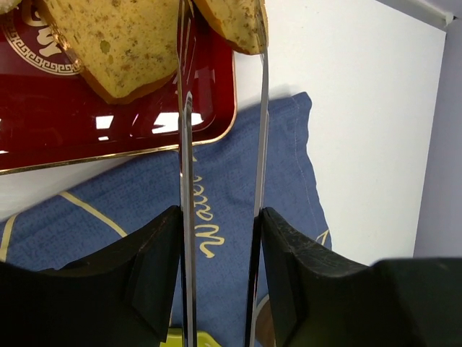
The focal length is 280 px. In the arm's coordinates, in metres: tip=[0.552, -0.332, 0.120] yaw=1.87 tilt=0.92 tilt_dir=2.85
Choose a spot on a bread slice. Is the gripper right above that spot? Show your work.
Bread slice: pixel (120, 41)
Going straight down, the gripper lands at: (159, 184)
Error right in the image ≈ -0.028 m
Error up in the image ≈ 0.095 m
Image right, in the arm's axes = (cos(yaw), sin(yaw)) = (cos(1.87), sin(1.87)) = (-0.295, 0.956)
Image up, in the arm's axes = (-sin(yaw), cos(yaw)) = (-0.956, -0.295)
Move = error right × image right + error up × image up = -0.028 × (-0.295, 0.956) + 0.095 × (-0.956, -0.295) = (-0.083, -0.055) m
Goal = tip + move = (0.552, -0.332) + (-0.083, -0.055) = (0.469, -0.387) m
Length of the move = √((-0.083)² + (-0.055)²) = 0.100 m
Lined up (within 0.02 m)? 0.100 ≥ 0.02, so no
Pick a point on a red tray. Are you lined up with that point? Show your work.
Red tray: pixel (56, 123)
Going straight down, the gripper lands at: (159, 184)
Error right in the image ≈ -0.065 m
Error up in the image ≈ 0.046 m
Image right, in the arm's axes = (cos(yaw), sin(yaw)) = (cos(1.87), sin(1.87)) = (-0.295, 0.956)
Image up, in the arm's axes = (-sin(yaw), cos(yaw)) = (-0.956, -0.295)
Move = error right × image right + error up × image up = -0.065 × (-0.295, 0.956) + 0.046 × (-0.956, -0.295) = (-0.025, -0.076) m
Goal = tip + move = (0.552, -0.332) + (-0.025, -0.076) = (0.527, -0.408) m
Length of the move = √((-0.025)² + (-0.076)²) = 0.080 m
Lined up (within 0.02 m)? 0.080 ≥ 0.02, so no
